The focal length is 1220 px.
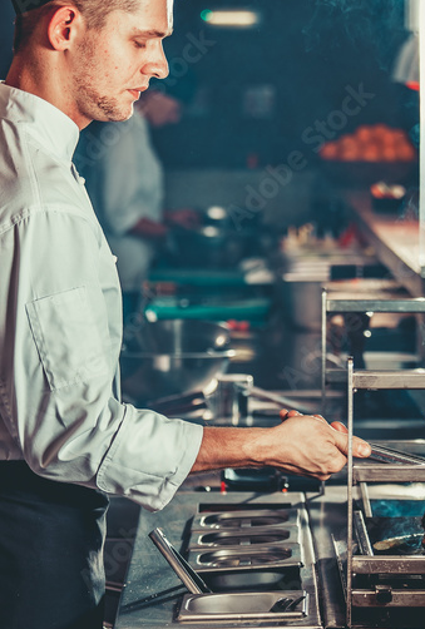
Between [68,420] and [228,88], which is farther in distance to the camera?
[228,88]

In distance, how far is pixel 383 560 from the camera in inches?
77.2

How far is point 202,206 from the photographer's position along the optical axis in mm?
8144

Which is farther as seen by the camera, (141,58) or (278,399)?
(278,399)

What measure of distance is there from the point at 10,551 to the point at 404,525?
828mm

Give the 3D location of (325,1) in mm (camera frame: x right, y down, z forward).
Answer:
(731, -2024, 7976)

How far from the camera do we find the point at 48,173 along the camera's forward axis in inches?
73.9

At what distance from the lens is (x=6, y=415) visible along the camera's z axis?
1.82m

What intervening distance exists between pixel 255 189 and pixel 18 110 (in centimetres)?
625

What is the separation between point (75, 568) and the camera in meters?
1.98

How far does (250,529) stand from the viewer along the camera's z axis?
2554 millimetres

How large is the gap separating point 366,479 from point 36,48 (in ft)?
2.82

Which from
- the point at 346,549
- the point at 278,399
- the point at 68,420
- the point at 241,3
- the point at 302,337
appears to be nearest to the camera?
the point at 68,420

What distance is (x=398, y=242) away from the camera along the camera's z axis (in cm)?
455

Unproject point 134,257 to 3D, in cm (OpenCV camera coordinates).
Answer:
(-41, -30, 639)

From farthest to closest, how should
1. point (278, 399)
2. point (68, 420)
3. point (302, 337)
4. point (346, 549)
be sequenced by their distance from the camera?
point (302, 337)
point (278, 399)
point (346, 549)
point (68, 420)

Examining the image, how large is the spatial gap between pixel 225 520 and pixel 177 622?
0.60 metres

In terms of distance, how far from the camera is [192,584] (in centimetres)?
219

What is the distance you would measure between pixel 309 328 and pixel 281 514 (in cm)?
313

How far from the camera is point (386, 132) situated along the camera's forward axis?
7797 millimetres

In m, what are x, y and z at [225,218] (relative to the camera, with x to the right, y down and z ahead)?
(0.08, -0.62, 7.87)

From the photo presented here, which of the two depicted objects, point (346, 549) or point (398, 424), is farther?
point (398, 424)

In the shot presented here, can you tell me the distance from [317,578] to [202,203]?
6010 millimetres
